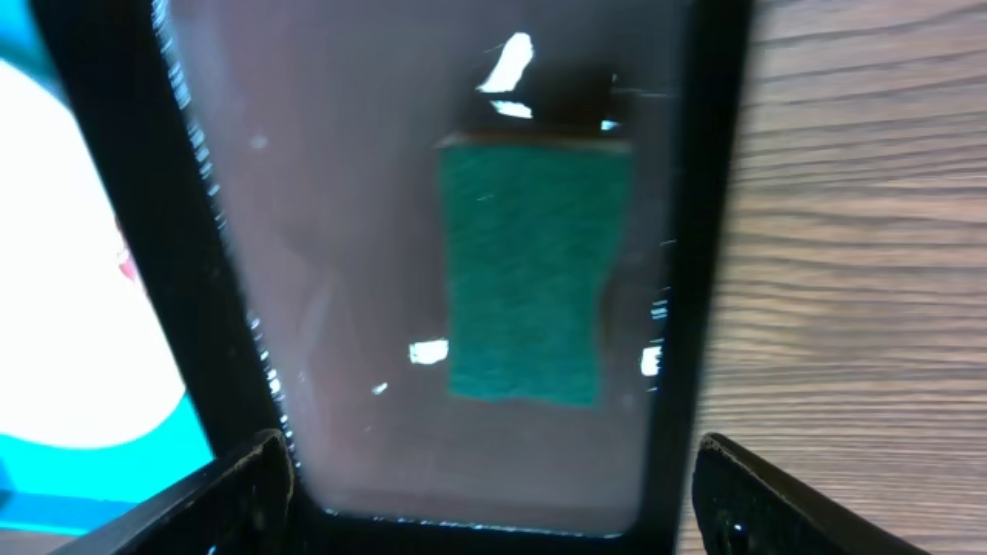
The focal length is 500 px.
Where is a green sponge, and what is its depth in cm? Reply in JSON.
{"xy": [532, 195], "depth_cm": 17.8}
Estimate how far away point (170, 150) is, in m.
0.18
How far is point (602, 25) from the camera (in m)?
0.15
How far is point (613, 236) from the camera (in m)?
0.18
